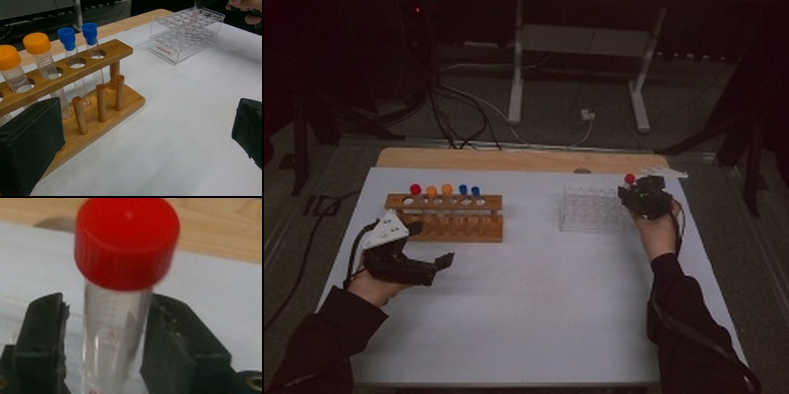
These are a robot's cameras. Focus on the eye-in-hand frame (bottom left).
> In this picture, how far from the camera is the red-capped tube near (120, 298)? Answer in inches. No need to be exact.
3 inches
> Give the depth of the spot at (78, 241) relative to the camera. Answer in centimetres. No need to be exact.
6 centimetres
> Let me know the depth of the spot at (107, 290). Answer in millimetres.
65 millimetres
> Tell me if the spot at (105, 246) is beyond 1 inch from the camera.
yes
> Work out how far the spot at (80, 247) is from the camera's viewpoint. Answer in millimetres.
64 millimetres
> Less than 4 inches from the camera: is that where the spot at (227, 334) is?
no
